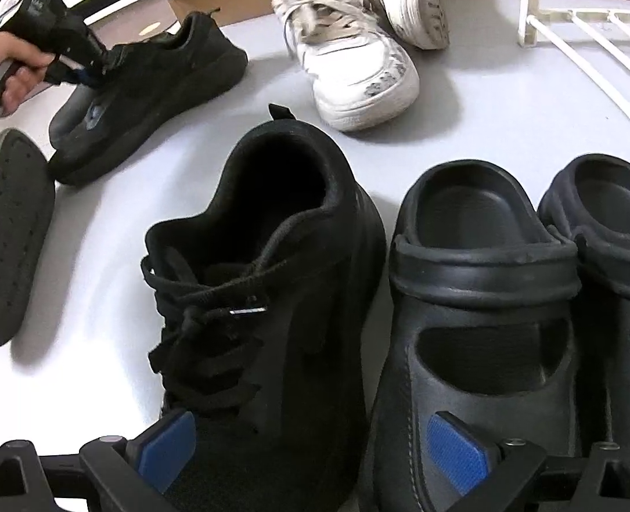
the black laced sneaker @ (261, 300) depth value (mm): 185
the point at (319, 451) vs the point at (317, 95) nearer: point at (319, 451)
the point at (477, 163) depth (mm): 260
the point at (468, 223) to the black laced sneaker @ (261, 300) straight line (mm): 143
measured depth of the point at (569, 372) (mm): 157
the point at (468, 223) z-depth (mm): 257
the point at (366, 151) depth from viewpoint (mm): 385
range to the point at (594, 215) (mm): 229
